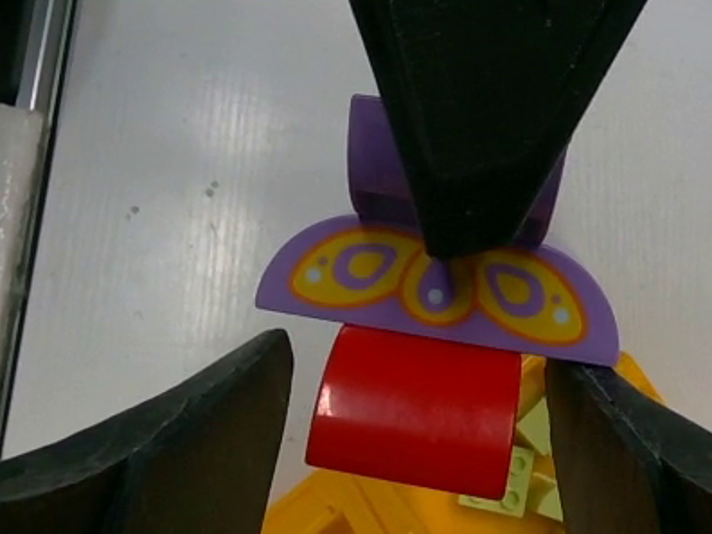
Could you estimate how far the red brick at [409, 412] is from the camera?
11.1 centimeters

Could you estimate how far pixel [166, 306] is from the camera?
37.2 centimeters

Could you estimate how far pixel [660, 436] is from the camera?
8.6 centimeters

Could you estimate how far pixel [558, 13] is from the camera?
8.5 centimeters

Could you estimate how far pixel [400, 112] is from the camera?
9.3 centimeters

